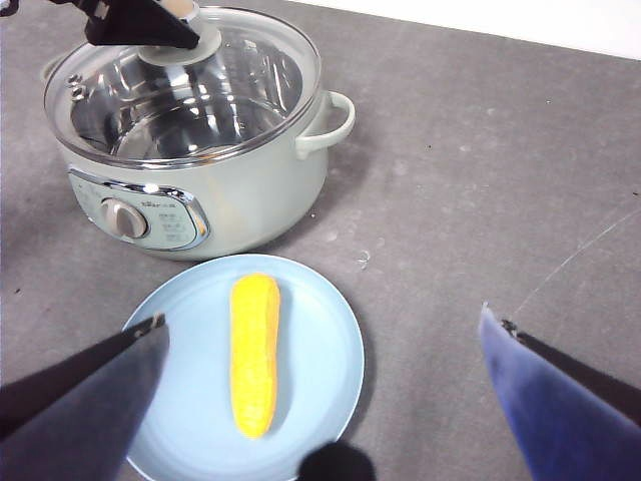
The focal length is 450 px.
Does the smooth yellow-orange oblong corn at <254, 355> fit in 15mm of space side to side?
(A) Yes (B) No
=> (B)
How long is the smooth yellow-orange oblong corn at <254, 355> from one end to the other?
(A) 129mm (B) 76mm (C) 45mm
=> (A)
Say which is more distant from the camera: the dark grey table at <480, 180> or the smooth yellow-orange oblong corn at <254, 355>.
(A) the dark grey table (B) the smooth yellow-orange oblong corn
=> (A)
